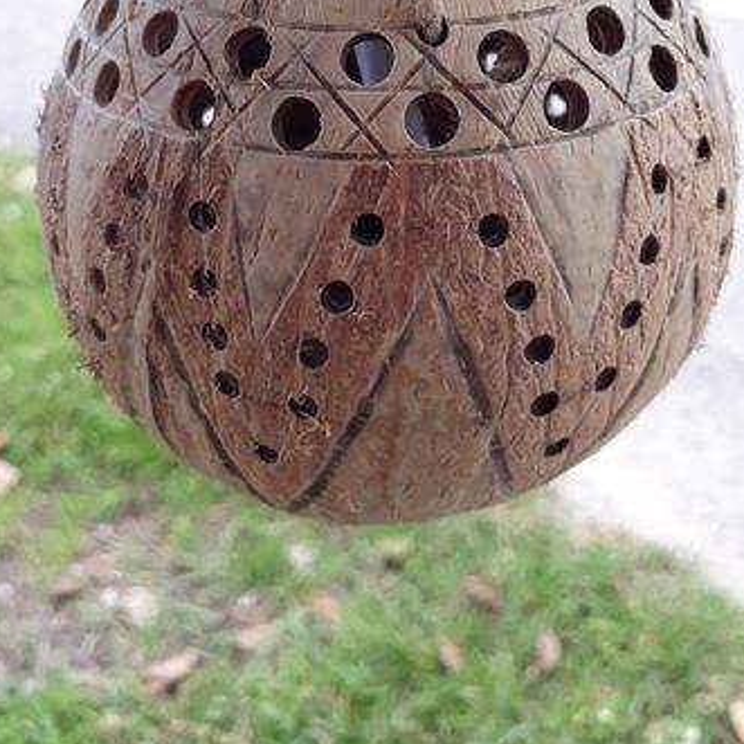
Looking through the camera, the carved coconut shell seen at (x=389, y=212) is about 367 millimetres away.
